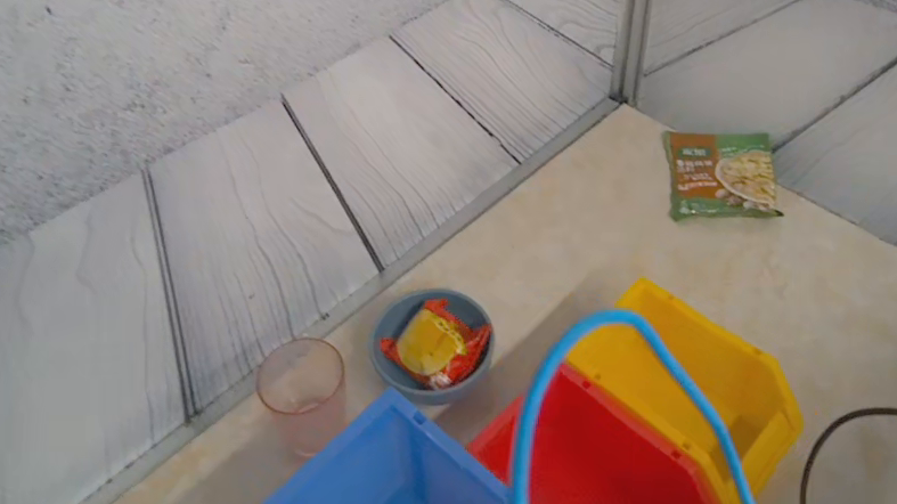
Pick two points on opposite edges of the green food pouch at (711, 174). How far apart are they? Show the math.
Actual size ~ 11.8 cm
Endpoints: (671, 176), (773, 172)
Apparent size = sqrt((773 - 671)**2 + (176 - 172)**2) = 102 px
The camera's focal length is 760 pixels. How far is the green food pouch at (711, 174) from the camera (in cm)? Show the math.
Depth = focal length * actual size / apparent size = 760 * 11.8 / 102 = 87.9 cm
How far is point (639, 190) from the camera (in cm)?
90.2
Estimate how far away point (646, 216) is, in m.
0.87
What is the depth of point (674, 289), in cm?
79.7
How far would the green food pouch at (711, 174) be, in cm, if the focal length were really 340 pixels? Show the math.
Depth = focal length * actual size / apparent size = 340 * 11.8 / 102 = 39.3 cm
